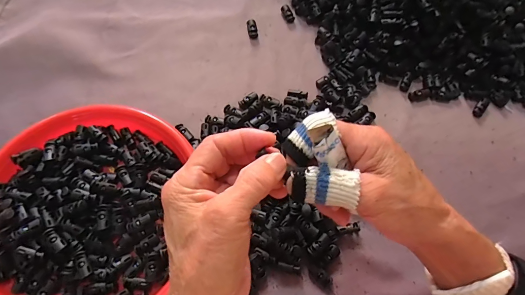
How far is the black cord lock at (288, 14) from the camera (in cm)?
46.5
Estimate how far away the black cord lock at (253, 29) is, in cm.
45.2
